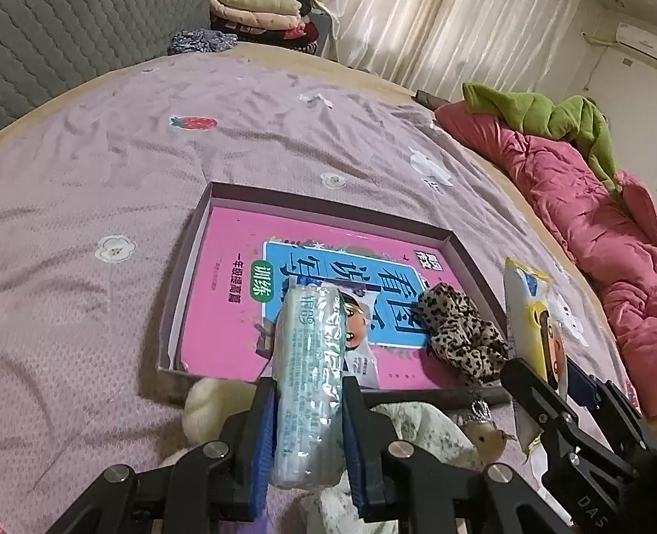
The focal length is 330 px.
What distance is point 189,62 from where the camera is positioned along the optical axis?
2.256 ft

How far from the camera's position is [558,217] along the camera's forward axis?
73.4 cm

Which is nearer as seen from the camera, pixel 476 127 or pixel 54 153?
pixel 54 153

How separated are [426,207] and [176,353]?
397 millimetres

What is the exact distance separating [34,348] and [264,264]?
0.677ft

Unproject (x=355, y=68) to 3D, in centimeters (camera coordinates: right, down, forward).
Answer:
(25.2, -170.1, 243.2)

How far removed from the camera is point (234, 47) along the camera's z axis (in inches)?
47.08

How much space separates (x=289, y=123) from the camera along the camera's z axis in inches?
21.23

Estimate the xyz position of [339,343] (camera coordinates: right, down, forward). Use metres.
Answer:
(0.004, 0.027, 0.116)

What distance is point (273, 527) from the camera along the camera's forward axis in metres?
0.141

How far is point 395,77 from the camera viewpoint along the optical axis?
8.078ft

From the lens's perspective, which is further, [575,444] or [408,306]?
[408,306]

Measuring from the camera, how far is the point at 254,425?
8.3cm

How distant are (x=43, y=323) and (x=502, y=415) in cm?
38.6

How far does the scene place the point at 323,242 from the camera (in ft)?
1.136

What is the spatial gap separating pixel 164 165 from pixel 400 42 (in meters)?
2.705

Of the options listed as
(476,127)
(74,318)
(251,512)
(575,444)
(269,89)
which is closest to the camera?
(251,512)

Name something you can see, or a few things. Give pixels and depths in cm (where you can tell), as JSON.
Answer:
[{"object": "shallow box", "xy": [184, 270], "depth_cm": 23.5}, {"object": "leopard-print scrunchie", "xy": [460, 332], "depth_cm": 25.7}, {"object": "grey headboard", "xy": [19, 35]}, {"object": "green tissue pack", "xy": [310, 388], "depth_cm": 10.3}, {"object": "cream plush", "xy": [206, 410], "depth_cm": 13.8}, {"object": "floral cloth", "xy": [420, 442]}]
